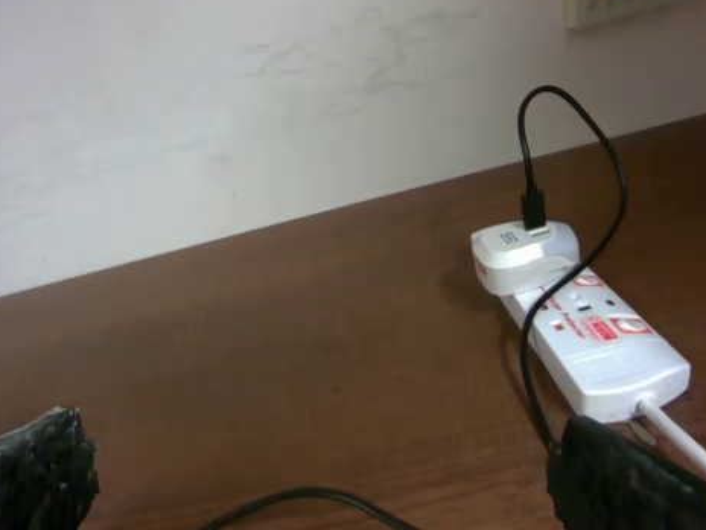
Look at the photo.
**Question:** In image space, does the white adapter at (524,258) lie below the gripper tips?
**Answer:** No.

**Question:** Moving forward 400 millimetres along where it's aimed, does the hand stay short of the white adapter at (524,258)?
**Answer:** No.

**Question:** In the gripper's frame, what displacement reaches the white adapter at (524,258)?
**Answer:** 137 millimetres to the right, then 74 millimetres down, then 242 millimetres forward.

